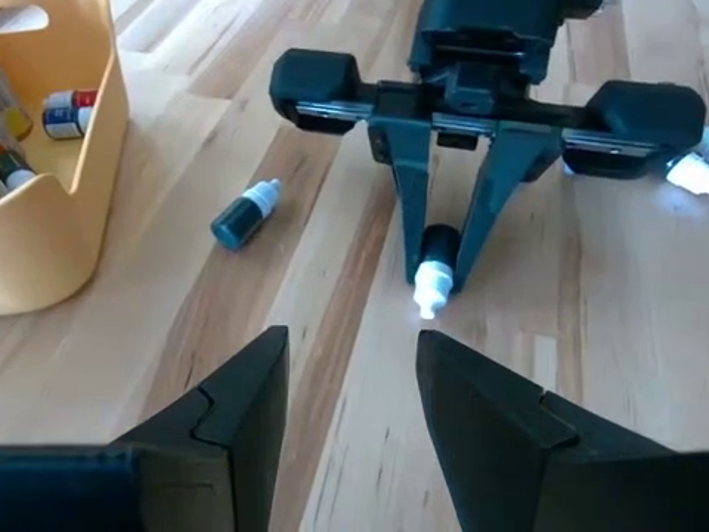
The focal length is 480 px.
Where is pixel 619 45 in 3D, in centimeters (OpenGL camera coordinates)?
(20.1, 16.8, -38.0)

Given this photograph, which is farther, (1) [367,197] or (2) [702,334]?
(1) [367,197]

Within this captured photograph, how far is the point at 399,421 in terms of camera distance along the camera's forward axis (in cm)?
20.4

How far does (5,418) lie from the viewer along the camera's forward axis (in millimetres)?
198

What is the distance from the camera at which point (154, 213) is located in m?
0.273

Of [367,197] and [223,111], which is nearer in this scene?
[367,197]

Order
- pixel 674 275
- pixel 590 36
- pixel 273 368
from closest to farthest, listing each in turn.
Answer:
pixel 273 368, pixel 674 275, pixel 590 36

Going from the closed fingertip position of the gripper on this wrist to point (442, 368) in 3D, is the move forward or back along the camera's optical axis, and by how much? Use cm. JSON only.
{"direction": "back", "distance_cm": 1.8}

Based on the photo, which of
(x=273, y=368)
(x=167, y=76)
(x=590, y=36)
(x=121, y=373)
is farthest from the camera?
(x=590, y=36)

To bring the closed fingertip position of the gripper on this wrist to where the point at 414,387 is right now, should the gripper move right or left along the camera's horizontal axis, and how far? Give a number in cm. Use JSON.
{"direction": "right", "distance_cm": 2.4}

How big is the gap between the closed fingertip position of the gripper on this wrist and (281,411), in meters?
0.025

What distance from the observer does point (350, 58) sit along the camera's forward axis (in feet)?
0.739

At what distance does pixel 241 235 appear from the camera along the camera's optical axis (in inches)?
9.78

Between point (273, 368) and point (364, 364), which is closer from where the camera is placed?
point (273, 368)

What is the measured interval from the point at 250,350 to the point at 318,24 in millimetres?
381

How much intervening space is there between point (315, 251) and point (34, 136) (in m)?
0.220

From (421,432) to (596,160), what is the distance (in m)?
0.163

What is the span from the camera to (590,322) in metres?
0.234

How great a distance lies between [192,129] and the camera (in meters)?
0.320

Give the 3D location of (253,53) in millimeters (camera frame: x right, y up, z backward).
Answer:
(-81, 168, -376)

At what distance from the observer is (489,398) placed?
7.5 centimetres

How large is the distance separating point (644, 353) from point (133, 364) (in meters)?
0.235

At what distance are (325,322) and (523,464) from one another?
0.169m

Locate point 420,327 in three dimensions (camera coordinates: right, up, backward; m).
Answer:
(0.031, -0.029, -0.231)

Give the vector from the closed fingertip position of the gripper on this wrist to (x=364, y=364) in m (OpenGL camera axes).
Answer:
(0.002, -0.024, -0.109)

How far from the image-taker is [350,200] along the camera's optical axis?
28.0 centimetres
